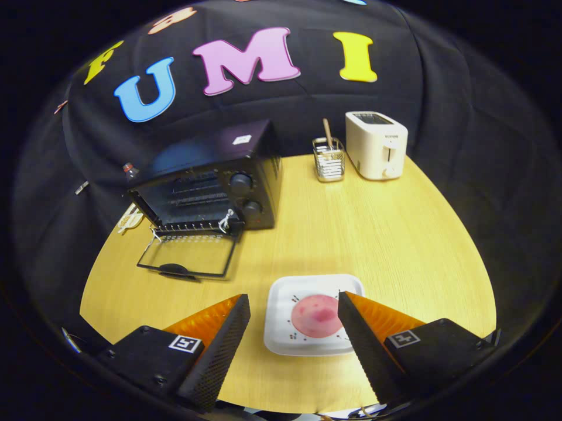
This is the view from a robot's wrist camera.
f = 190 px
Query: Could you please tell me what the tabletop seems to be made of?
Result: Light-coloured wood
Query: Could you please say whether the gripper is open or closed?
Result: Open
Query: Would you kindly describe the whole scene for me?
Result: A wide-angle view shows a yellowish tabletop with a black toaster oven whose door is open, a white toaster, a small metal basket holder and a white plate with something pink on it. Behind the table hangs a dark cloth decorated with colourful letters. Two gripper fingers with orange parts reach in from the bottom of the view.
Query: I need to know which is nearer the camera, the spot at (317, 316) or the white pop-up toaster at (376, 146).
Result: The spot at (317, 316).
